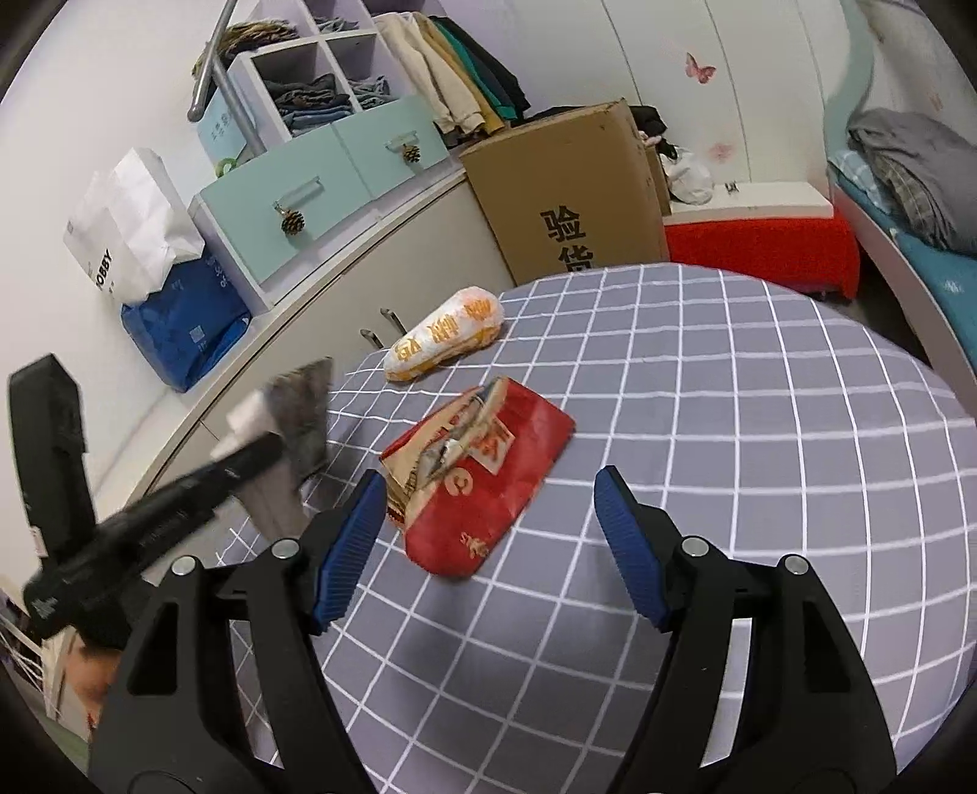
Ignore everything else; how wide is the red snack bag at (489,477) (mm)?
roughly 110 millimetres
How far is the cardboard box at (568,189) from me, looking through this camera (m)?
It's roughly 0.848 metres from the lens.
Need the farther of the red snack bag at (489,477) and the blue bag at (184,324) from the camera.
The blue bag lies farther out.
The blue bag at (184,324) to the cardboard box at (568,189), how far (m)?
Around 0.909 metres, point to point.
